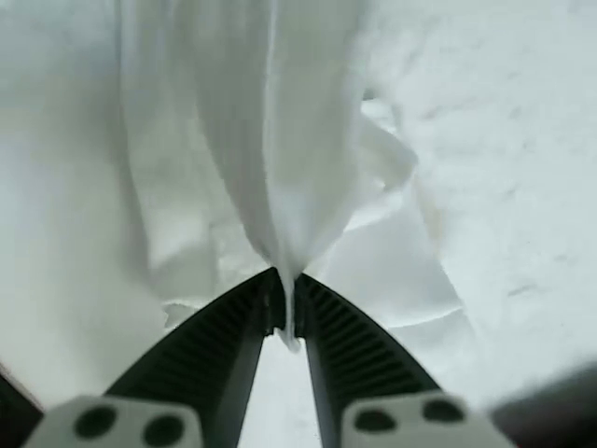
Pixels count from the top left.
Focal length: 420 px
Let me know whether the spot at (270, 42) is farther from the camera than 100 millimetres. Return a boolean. true
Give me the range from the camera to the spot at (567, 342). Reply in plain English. The depth is 247 millimetres.
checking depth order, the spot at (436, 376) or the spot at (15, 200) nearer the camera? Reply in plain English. The spot at (15, 200) is closest.
